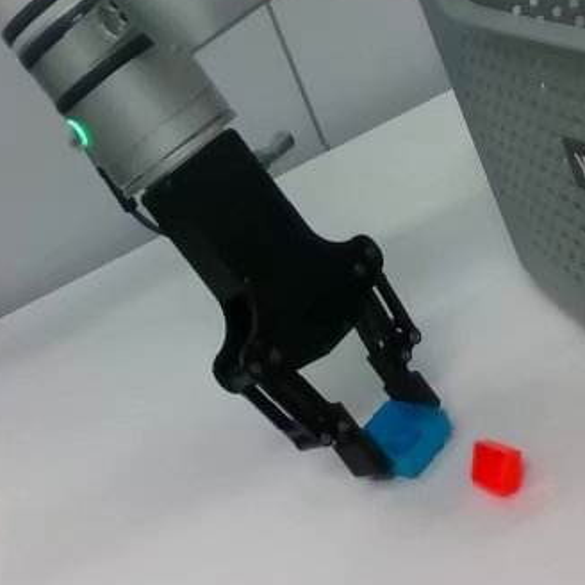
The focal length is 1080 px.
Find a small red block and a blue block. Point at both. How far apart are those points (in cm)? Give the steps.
Small red block: pixel (494, 475), depth ≈ 41.6 cm
Blue block: pixel (412, 432), depth ≈ 45.6 cm
Gap across the image ≈ 2.5 cm
Depth gap = 45.6 - 41.6 = 4.0 cm
Straight-line distance = √(gap across the image² + depth gap²) = √(2.5² + 4.0²) = 4.7 cm
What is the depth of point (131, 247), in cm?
82.8
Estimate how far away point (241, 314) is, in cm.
42.7
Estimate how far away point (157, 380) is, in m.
0.608
